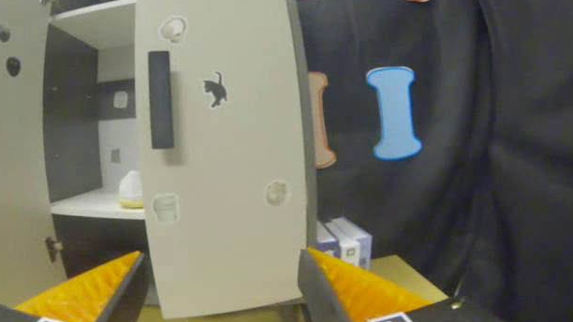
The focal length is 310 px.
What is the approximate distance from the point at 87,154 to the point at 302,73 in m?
0.571

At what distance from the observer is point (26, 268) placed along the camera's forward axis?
34.3 centimetres

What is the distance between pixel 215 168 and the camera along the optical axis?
406 millimetres

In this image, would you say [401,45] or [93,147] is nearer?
[93,147]

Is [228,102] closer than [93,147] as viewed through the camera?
Yes

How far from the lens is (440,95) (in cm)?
87.9

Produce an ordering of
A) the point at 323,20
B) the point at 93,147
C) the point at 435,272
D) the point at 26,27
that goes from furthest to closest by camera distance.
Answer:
the point at 435,272, the point at 323,20, the point at 93,147, the point at 26,27

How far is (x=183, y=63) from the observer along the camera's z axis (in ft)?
1.231

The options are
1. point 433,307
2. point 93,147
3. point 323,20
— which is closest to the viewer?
point 433,307

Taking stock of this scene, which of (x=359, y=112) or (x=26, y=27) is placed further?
(x=359, y=112)

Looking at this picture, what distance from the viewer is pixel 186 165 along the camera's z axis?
0.389 meters

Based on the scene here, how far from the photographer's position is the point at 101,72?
669mm

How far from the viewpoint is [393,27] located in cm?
85.4

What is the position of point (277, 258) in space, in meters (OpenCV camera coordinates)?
(-0.008, 0.177, 0.460)

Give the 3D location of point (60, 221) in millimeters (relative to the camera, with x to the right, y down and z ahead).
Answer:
(-448, 158, 477)

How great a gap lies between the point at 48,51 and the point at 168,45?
0.339 m

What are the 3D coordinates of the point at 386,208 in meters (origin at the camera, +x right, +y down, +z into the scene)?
(0.328, 0.176, 0.933)

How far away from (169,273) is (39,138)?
1.236ft

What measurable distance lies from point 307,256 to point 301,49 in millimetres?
398

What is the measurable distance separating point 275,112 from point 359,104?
1.705 feet

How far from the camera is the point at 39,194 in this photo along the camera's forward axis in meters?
0.415

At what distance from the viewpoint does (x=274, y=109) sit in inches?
17.20

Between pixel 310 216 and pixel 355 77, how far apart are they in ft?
1.908
